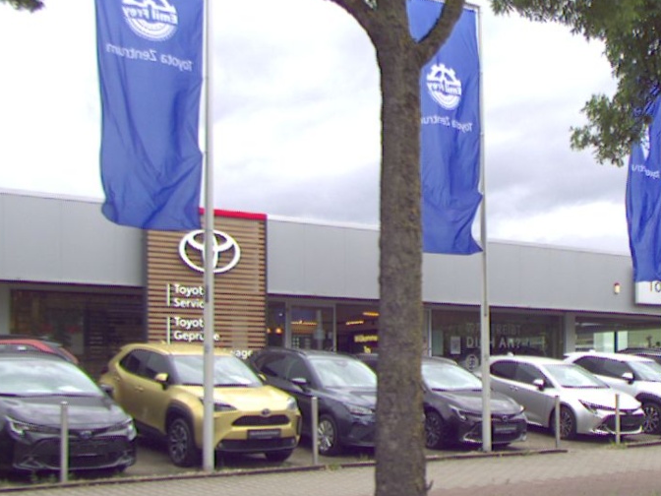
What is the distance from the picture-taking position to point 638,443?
17110 millimetres

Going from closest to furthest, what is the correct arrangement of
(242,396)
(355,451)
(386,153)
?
(386,153), (242,396), (355,451)

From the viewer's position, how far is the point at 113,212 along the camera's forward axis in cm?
1202

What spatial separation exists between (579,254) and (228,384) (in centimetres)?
1348

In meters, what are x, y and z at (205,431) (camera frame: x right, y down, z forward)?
(-1.60, 2.26, 12.50)

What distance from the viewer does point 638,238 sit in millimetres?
18201

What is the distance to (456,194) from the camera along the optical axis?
1537 centimetres

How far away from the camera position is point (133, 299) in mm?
21713

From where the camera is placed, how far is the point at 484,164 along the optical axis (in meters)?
15.8

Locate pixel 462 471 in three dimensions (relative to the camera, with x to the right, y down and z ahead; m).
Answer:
(1.78, 2.87, 12.77)

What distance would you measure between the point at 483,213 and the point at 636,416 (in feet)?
17.9

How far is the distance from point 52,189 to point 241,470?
26.2 ft

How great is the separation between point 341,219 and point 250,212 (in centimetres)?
234

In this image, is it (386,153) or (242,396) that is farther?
(242,396)

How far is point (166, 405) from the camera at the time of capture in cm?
1391

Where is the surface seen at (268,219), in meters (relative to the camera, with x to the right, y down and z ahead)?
(-1.25, -0.53, 20.30)

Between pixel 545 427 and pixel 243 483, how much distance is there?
32.0 feet

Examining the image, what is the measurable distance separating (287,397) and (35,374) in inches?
139

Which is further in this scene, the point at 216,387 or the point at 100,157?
the point at 216,387

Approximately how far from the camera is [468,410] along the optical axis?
1593 centimetres

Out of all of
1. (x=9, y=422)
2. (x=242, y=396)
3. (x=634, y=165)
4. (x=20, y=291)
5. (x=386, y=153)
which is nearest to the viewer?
(x=386, y=153)

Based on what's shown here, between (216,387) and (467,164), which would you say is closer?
(216,387)

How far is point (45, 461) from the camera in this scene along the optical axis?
11.5 metres
